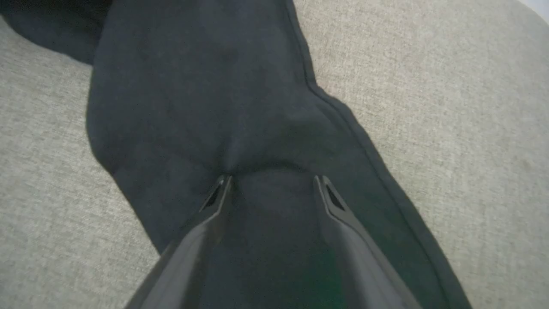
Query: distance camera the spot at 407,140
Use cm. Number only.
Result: 12.1
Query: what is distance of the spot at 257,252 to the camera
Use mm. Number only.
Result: 97
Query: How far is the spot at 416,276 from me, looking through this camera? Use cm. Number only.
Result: 10.1
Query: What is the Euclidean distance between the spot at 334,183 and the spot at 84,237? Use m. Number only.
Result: 0.118
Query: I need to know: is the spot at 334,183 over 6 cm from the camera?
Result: Yes
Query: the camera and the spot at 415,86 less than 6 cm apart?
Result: No
